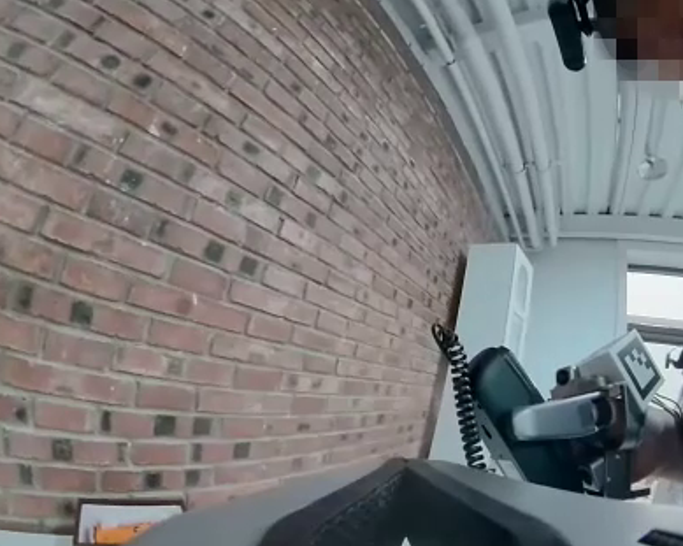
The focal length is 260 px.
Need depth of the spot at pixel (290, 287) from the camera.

Roughly 66.9 centimeters.

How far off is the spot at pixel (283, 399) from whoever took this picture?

Roughly 62.9 centimeters.

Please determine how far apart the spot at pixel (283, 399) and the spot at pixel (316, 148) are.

Roughly 66.8 centimeters.

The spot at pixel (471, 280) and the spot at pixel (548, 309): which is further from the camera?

The spot at pixel (548, 309).

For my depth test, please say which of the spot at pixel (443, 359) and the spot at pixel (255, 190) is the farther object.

The spot at pixel (443, 359).

